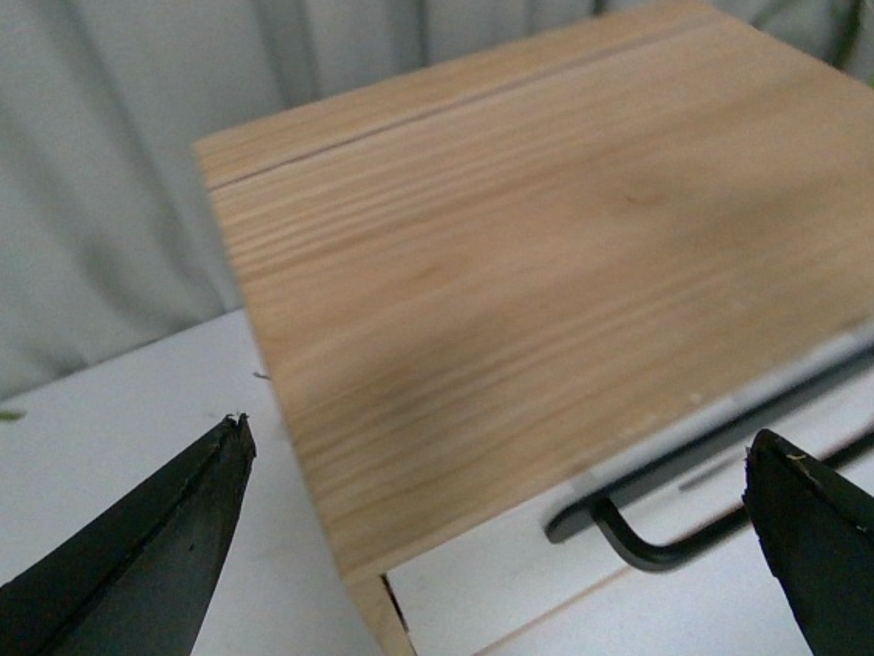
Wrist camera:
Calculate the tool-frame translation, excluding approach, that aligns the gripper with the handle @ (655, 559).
It's 7.3 cm to the right and 12.9 cm down.
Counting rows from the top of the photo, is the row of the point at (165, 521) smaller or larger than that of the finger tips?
The row number is larger for the point at (165, 521).
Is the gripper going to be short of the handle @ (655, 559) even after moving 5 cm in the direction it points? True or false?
True
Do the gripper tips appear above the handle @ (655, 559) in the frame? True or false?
True.
